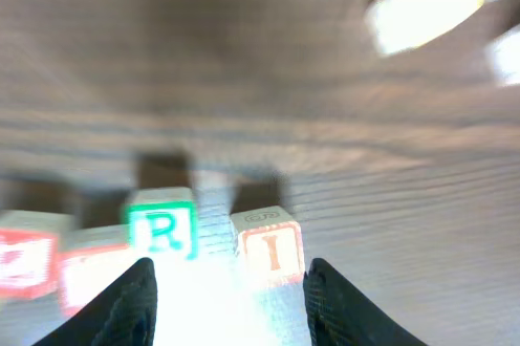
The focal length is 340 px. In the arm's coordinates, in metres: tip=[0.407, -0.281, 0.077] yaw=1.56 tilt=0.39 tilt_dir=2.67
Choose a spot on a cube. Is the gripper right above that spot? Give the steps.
Cube: at (265, 229)
Spot straight below the gripper: (197, 206)
Offset right in the picture ~ 0.027 m
Offset up in the picture ~ -0.004 m
Picture right, in the arm's axes = (cos(yaw), sin(yaw)) = (cos(1.56), sin(1.56)) = (0.011, 1.000)
Picture up, in the arm's axes = (-sin(yaw), cos(yaw)) = (-1.000, 0.011)
Move = offset right * picture right + offset up * picture up = 0.027 * (0.011, 1.000) + (-0.004) * (-1.000, 0.011) = (0.004, 0.027) m
New position = tip + move = (0.407, -0.281) + (0.004, 0.027) = (0.411, -0.254) m
Distance to move = sqrt(0.004**2 + 0.027**2) = 0.027 m
Lined up (within 0.02 m)? 0.027 >= 0.02, so no
